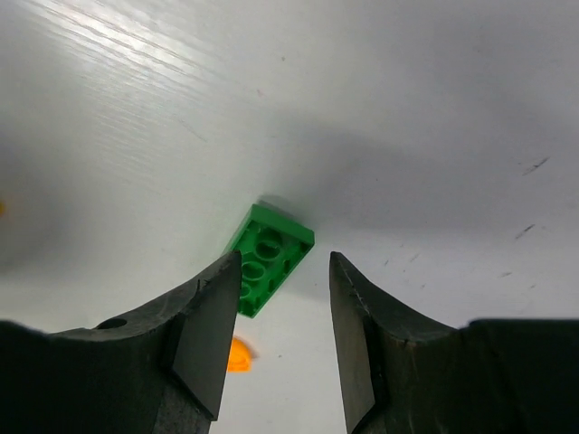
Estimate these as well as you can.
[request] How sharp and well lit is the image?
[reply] The image is somewhat soft and blurry, with dim, uneven lighting and soft shadows on the surface.
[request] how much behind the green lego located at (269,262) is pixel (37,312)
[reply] 49 mm
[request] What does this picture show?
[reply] Two black gripper fingers reach over a pale grey surface toward a green toy brick, with a small orange object partly hidden behind the left finger.
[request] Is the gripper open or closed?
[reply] Open
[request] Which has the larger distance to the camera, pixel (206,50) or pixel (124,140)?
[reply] pixel (124,140)
